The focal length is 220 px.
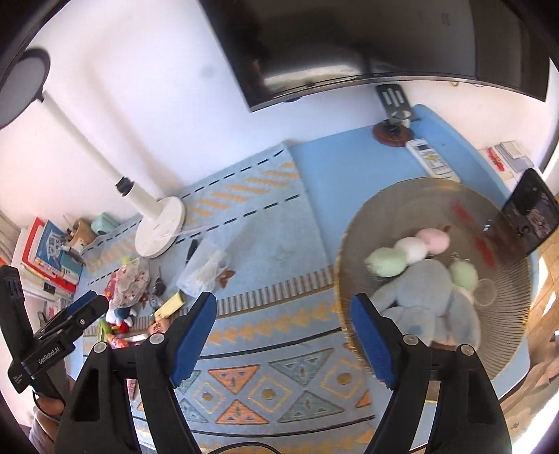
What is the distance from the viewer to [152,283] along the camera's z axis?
1.197 ft

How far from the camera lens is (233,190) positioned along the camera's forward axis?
0.413m

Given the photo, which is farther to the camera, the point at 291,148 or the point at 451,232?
the point at 291,148

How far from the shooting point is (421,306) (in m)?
0.179

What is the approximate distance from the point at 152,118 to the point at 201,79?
121 millimetres

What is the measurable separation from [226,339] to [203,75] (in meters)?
0.422

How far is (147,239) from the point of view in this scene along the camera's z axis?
15.97 inches

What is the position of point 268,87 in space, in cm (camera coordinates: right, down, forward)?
(-2.0, -19.8, 23.0)

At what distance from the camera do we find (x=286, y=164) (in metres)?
0.400

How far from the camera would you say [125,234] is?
1.562 feet

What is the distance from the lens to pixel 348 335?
0.178 meters

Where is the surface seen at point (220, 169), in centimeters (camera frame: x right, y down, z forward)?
(-14.3, -15.5, 45.2)

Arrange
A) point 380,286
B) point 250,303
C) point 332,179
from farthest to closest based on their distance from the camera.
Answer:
1. point 332,179
2. point 250,303
3. point 380,286

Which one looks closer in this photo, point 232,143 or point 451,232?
point 451,232

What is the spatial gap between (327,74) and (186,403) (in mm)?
525

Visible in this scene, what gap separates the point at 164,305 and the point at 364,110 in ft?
1.764

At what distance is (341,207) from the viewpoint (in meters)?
0.328

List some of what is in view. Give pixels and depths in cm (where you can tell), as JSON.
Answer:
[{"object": "phone", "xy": [532, 210]}, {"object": "white remote", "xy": [433, 159], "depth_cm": 30.2}, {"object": "woven basket", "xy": [384, 199], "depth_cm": 24.1}, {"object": "dark television", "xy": [349, 45]}, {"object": "grey-blue plush", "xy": [422, 297], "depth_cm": 18.1}]
